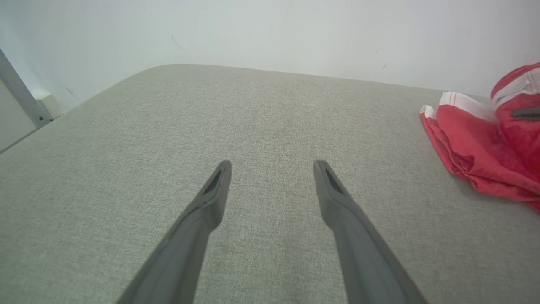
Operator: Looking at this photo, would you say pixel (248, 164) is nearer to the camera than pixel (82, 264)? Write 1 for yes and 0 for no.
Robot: 0
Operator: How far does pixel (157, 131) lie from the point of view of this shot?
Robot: 26.6 cm
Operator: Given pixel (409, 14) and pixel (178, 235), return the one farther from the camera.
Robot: pixel (409, 14)
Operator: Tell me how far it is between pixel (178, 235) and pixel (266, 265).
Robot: 11.2 cm
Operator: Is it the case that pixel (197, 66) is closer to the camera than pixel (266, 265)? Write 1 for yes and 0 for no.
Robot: 0
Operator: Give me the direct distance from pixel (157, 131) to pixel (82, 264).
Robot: 16.3 cm
